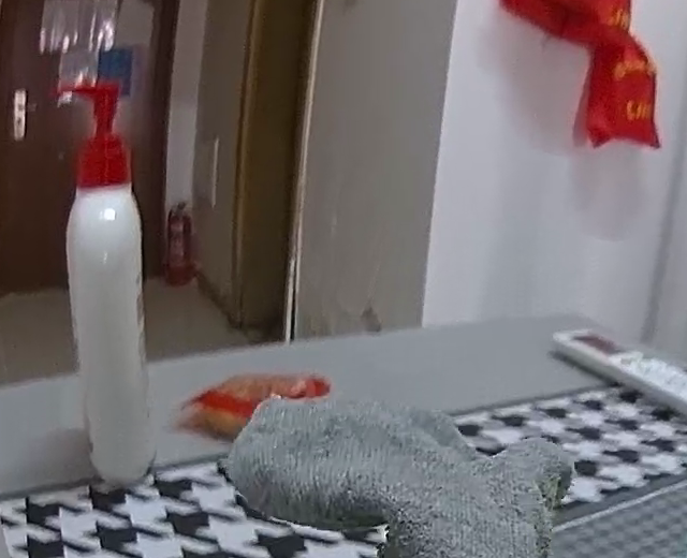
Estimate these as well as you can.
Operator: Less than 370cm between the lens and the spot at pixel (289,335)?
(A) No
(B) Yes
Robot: (B)
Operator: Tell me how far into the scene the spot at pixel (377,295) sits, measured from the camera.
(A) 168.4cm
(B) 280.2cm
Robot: (A)
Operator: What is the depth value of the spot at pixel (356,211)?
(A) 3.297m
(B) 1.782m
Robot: (B)
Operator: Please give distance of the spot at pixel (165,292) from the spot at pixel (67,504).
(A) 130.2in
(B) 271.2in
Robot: (A)
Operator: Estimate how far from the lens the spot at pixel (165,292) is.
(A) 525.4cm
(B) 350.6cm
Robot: (B)
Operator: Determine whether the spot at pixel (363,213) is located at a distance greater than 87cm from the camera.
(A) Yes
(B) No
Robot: (A)
